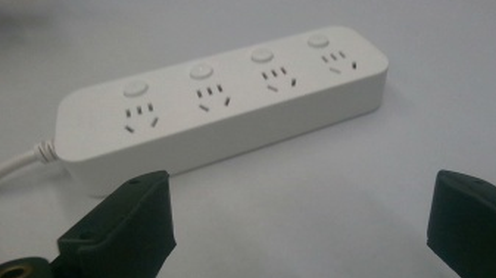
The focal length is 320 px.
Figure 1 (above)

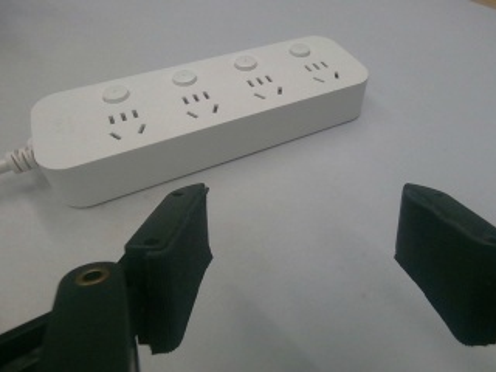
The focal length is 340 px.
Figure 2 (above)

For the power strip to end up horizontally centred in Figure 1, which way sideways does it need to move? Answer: right
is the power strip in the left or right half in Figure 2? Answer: left
